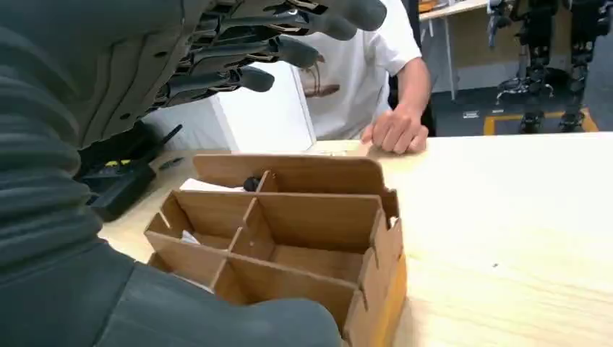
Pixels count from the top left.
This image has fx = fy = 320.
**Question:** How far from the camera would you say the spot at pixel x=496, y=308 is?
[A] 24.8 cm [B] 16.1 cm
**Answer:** [A]

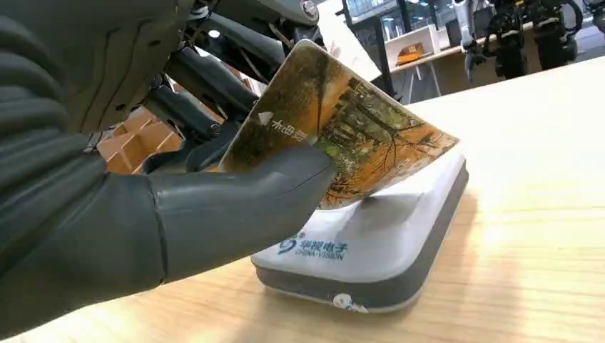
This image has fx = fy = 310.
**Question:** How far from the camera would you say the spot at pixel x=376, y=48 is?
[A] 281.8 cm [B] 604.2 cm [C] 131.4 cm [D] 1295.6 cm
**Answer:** [C]

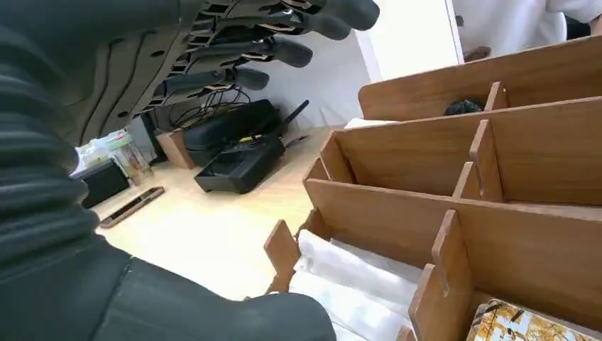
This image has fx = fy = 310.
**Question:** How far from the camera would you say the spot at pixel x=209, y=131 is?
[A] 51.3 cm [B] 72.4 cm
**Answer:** [B]

